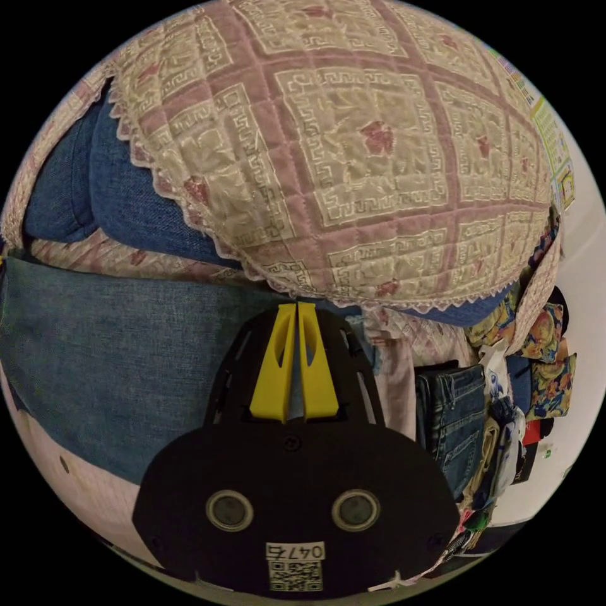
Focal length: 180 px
Operator: does the camera sit more than 40 cm from pixel (347, 297)
Answer yes or no.
Robot: No
Operator: How far away does pixel (315, 286) sit from the point where this was shot? Round it.
Robot: Pixel (315, 286) sits about 22 cm away.
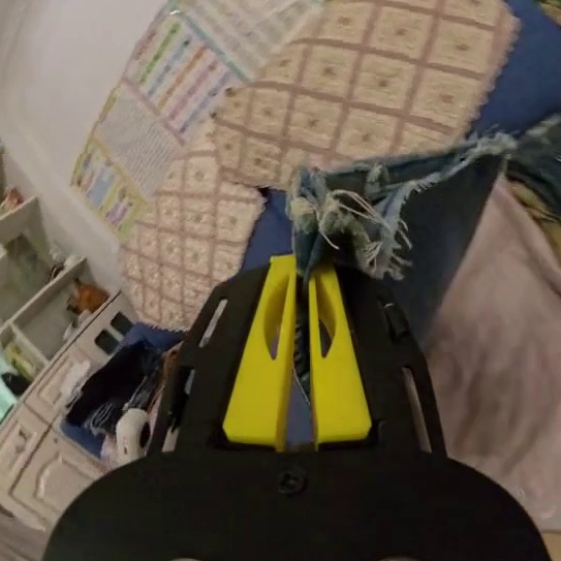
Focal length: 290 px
Operator: does the camera sit more than 88 cm from pixel (511, 168)
Answer yes or no.
Robot: No
Operator: How far away does pixel (71, 348) sit from the point where this was shot? Round it.
Robot: Pixel (71, 348) sits about 148 cm away.
